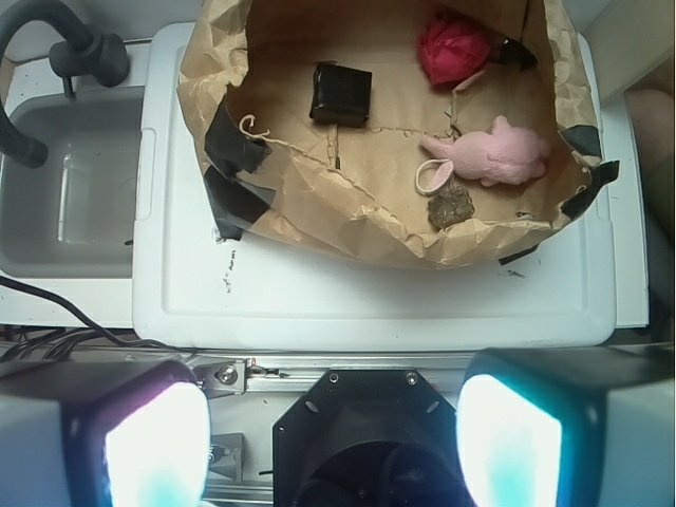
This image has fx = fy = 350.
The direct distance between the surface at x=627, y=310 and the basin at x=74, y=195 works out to 57.5 centimetres.
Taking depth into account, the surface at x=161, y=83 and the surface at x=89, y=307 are 21.5 centimetres apart.
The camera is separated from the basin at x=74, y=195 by 38.7 centimetres.
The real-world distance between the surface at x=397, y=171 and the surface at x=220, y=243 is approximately 16.4 centimetres.
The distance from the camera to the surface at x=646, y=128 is 29.7 centimetres.
